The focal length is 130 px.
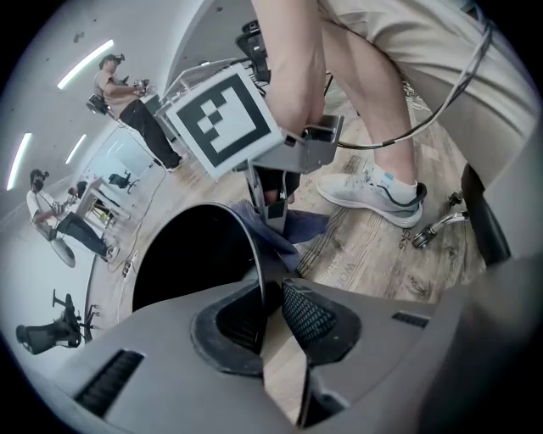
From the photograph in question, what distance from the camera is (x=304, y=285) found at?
0.09m

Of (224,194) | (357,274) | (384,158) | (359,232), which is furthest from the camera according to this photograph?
(224,194)

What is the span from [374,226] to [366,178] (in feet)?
0.43

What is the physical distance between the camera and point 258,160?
9.8 cm

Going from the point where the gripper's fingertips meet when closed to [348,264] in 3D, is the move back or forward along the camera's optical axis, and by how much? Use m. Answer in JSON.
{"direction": "forward", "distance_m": 0.165}

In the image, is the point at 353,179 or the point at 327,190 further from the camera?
the point at 327,190

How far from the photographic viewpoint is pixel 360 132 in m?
0.53

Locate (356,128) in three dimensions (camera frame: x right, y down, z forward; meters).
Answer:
(0.471, -0.494, 0.552)

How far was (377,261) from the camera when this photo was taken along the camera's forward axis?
9.77 inches

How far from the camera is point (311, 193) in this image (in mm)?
421

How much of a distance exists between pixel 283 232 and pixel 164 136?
1.61 m

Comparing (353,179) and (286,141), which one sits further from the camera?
(353,179)

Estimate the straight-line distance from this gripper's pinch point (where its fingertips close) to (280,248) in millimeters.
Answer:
64

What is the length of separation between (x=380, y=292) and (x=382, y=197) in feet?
0.72

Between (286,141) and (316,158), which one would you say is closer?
(286,141)

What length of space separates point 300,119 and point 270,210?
10.1cm

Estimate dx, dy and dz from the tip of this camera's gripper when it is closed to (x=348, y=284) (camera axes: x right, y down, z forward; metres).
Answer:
(0.169, 0.104, 0.142)

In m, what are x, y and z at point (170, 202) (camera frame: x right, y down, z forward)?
(-0.764, -0.111, 0.820)

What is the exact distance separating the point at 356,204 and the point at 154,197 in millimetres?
1704

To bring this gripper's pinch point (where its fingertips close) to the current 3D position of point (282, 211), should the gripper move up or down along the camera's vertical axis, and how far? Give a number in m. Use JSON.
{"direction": "up", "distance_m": 0.060}

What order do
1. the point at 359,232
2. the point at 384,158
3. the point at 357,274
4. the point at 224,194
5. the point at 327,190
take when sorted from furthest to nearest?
1. the point at 224,194
2. the point at 327,190
3. the point at 359,232
4. the point at 357,274
5. the point at 384,158

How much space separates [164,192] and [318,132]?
1410 mm

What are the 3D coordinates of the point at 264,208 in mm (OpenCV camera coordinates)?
(-9, -10, 142)

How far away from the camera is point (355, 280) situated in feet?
0.82

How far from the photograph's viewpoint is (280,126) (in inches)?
4.07

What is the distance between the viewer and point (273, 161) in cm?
10.2

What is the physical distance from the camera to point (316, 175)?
45.8 cm
